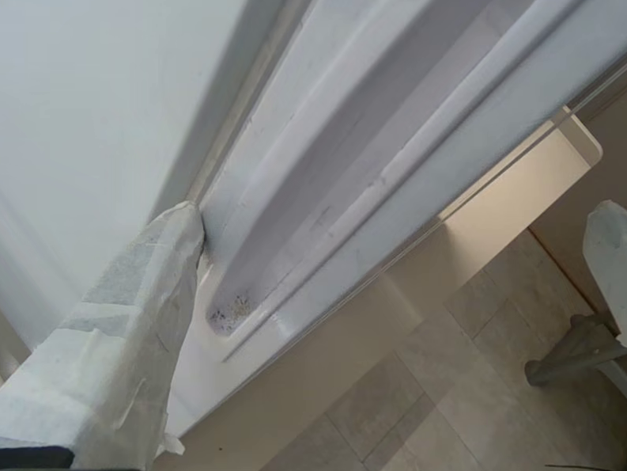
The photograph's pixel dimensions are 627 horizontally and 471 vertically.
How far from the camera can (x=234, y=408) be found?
33.4 centimetres

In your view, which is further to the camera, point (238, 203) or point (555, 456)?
point (555, 456)

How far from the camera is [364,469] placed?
120.1 cm

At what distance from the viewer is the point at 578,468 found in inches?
61.11

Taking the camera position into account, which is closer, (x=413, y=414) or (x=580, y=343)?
(x=413, y=414)

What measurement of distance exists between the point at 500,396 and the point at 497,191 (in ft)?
3.56

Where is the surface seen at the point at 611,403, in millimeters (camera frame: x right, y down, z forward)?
(1076, 606, 1760)

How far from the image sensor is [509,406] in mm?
1514

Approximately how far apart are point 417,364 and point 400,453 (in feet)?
0.82

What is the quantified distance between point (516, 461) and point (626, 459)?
0.56 metres

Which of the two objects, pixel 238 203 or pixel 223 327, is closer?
pixel 238 203

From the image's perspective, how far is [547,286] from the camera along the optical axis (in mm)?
1850

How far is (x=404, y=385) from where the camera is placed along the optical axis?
136.2 cm

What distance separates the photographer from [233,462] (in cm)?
31.1

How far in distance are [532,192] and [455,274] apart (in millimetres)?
245

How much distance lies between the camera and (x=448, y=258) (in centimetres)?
51.2

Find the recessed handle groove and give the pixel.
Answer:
(353, 155)

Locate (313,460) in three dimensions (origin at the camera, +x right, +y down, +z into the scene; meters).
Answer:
(0.000, 0.507, 1.149)
